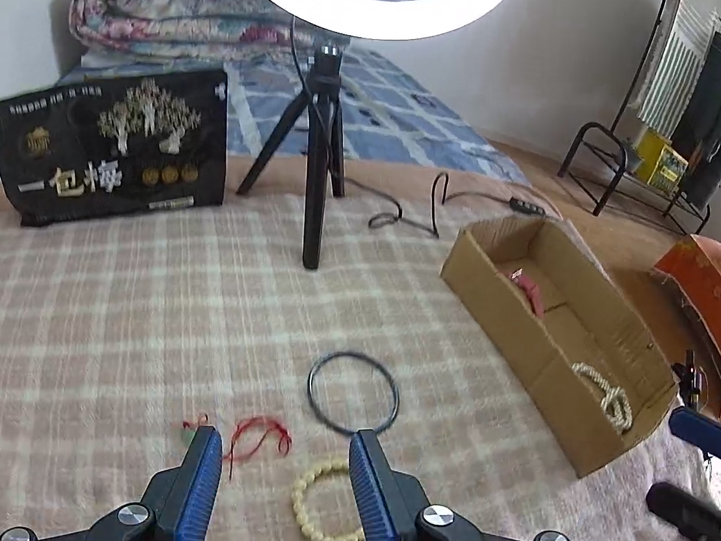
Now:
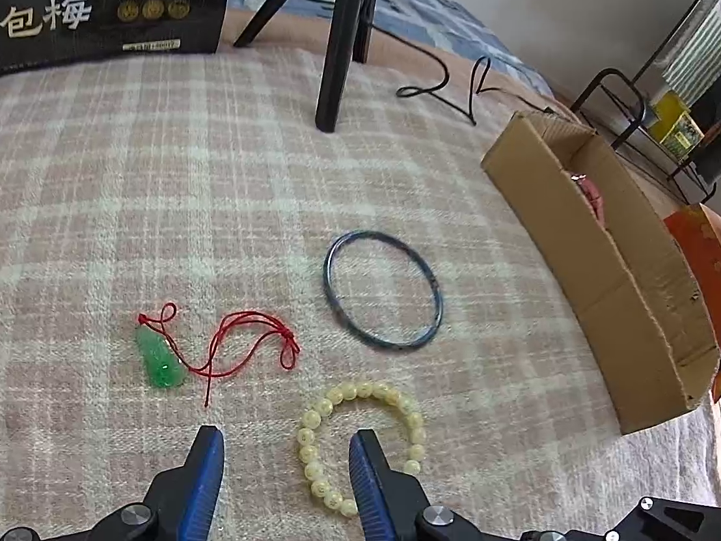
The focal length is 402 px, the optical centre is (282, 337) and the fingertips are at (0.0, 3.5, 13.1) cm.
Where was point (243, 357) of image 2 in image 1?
[253, 447]
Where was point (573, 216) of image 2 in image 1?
[510, 309]
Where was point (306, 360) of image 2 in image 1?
[297, 447]
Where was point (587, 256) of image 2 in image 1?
[525, 339]
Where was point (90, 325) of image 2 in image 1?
[150, 428]
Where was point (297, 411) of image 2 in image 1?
[291, 480]
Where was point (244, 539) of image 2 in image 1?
out of view
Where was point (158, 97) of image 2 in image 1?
[181, 253]
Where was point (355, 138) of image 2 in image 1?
[333, 274]
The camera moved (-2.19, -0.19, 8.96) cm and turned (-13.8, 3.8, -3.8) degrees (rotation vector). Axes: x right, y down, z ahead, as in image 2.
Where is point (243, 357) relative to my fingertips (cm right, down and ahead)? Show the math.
Same point in image 1: (253, 447)
Lens distortion: too large to triangulate
Depth by eye ~ 17.4 cm
Right of the camera = (x - centre x) * depth / focal length = (243 - 282) * 17.4 / 402 = -1.7 cm
Down from the camera = (y - centre y) * depth / focal length = (357 - 337) * 17.4 / 402 = 0.9 cm
Offset = (right, down, depth) - fingertips = (-1.7, 0.9, 17.4) - (0.0, 3.5, 13.1) = (-1.7, -2.6, 4.3) cm
Between the fingers? no
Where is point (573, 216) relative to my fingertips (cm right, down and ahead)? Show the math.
Same point in image 1: (510, 309)
Lens distortion: too large to triangulate
Depth by eye ~ 21.3 cm
Right of the camera ~ 20.0 cm
Down from the camera ~ -8.3 cm
Offset = (right, down, depth) - fingertips = (20.0, -8.3, 21.3) - (0.0, 3.5, 13.1) = (20.0, -11.8, 8.2) cm
Between the fingers? no
